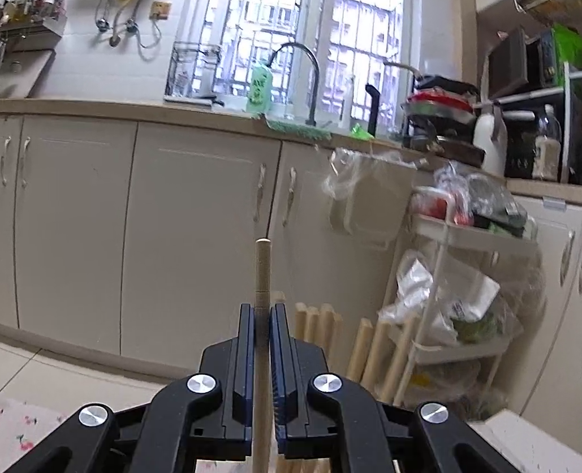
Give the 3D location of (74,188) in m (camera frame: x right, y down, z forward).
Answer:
(-0.567, -0.126, 0.788)

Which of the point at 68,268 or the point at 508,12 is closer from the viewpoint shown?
the point at 68,268

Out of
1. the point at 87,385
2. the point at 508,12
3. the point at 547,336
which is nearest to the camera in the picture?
the point at 547,336

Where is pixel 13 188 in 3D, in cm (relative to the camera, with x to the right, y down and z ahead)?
(-78.2, -13.2, 75.1)

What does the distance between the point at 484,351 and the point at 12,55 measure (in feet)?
6.73

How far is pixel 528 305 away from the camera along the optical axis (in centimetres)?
80.0

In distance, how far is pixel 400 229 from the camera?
0.83 m

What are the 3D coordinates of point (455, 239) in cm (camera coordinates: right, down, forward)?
(35.1, 0.7, 68.8)

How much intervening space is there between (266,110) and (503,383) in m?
1.33

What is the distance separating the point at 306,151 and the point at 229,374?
0.81 m

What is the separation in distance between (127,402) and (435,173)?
1015 mm

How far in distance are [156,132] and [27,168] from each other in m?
0.40

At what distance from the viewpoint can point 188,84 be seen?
1336 mm

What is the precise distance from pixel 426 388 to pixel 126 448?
92.0 cm

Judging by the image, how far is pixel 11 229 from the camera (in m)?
0.77

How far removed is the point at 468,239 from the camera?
69.0 cm

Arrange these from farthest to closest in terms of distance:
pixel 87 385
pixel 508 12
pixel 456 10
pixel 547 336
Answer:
pixel 456 10
pixel 508 12
pixel 87 385
pixel 547 336

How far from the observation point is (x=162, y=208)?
83.8cm

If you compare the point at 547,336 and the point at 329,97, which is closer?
the point at 547,336

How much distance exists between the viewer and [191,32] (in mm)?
1292

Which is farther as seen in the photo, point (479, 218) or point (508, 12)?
point (508, 12)

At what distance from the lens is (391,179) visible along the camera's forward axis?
2.534 ft

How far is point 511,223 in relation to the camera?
741 mm
